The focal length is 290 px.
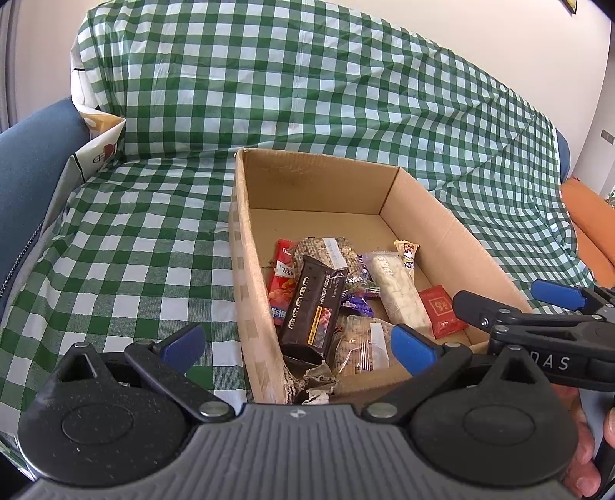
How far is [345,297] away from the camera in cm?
32.0

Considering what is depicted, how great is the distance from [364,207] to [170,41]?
0.541 m

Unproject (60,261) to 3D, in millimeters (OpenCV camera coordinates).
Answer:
(-342, 7, 303)

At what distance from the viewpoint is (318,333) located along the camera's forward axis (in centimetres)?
25.1

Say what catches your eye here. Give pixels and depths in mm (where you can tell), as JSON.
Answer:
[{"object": "open cardboard box", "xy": [246, 269]}, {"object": "red sachet", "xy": [440, 312], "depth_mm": 337}, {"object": "orange cushion", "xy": [588, 215]}, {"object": "clear white rice bar", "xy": [396, 289]}, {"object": "red packet", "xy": [283, 281], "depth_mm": 320}, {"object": "cracker pack", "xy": [359, 348], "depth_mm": 242}]

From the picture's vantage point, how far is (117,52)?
15.30 inches

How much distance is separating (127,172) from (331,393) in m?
0.587

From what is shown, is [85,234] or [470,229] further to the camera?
[470,229]

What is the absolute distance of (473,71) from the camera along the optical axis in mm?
639

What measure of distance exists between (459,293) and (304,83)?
58.0 centimetres

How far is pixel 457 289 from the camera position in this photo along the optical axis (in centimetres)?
35.3

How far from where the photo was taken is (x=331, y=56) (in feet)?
1.780

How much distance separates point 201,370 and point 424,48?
881 millimetres

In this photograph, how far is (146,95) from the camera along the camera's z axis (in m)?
0.456

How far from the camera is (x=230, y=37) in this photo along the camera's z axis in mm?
477

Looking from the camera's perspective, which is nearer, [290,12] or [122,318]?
[122,318]

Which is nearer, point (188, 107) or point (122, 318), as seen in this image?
point (122, 318)

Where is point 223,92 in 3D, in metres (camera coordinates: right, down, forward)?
(-0.160, -0.346, 0.514)
